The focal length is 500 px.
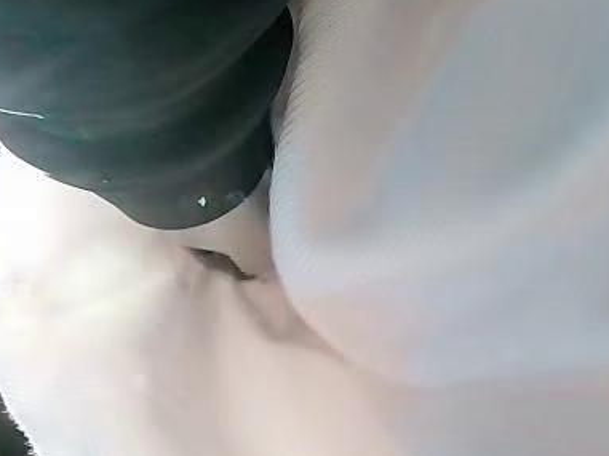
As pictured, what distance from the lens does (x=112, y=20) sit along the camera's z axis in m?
0.07

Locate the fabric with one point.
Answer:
(553, 132)

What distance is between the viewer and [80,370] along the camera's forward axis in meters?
0.14

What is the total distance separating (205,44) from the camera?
0.253 ft

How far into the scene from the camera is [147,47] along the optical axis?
0.250 feet

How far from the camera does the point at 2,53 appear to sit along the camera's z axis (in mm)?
74
